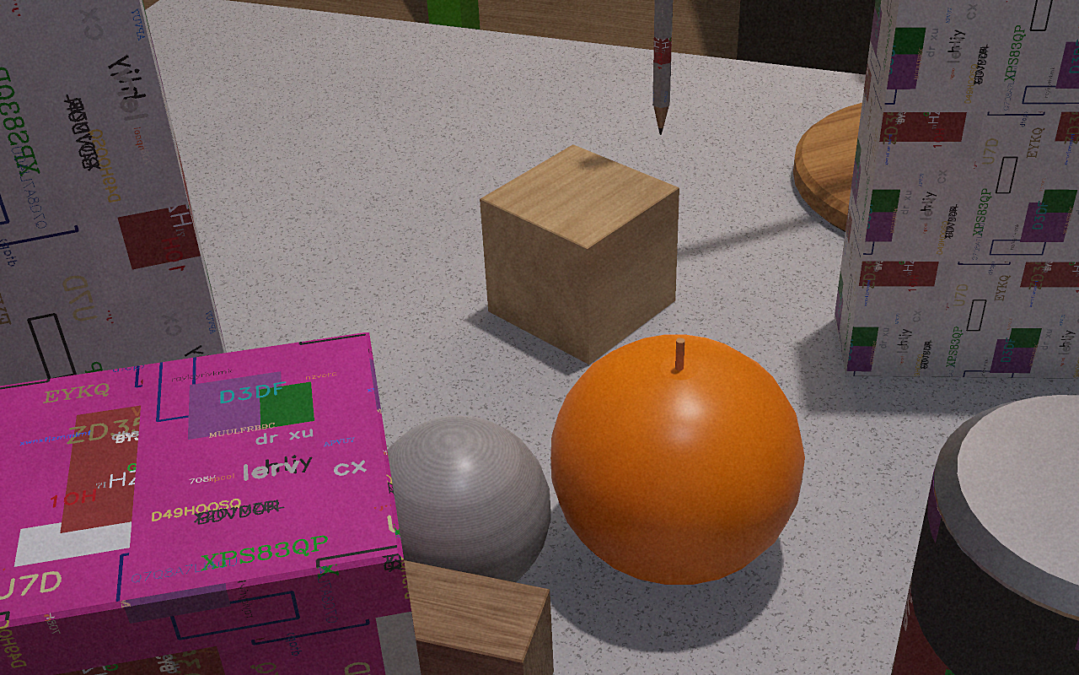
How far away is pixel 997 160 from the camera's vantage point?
0.418 m

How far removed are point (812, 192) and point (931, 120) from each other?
152 millimetres

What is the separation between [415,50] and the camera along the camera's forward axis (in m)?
0.718

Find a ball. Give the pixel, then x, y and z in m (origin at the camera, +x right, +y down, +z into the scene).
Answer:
(469, 498), at (-0.020, 0.046, 0.363)

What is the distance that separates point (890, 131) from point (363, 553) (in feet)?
0.880

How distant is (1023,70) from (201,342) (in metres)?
0.275

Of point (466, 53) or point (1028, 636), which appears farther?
point (466, 53)

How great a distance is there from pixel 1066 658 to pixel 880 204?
0.708 feet

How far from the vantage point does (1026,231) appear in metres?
0.433

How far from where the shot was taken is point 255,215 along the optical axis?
58.4 cm

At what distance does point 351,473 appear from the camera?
227 mm

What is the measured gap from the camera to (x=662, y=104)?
50.2 centimetres

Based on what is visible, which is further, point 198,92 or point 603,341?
point 198,92

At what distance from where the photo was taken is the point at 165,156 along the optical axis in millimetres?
370

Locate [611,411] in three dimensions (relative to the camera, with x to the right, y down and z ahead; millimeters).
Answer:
(21, 21, 367)

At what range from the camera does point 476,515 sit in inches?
14.29

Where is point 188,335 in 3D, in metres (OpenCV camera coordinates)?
(-0.113, -0.001, 0.407)

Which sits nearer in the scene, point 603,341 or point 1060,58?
point 1060,58
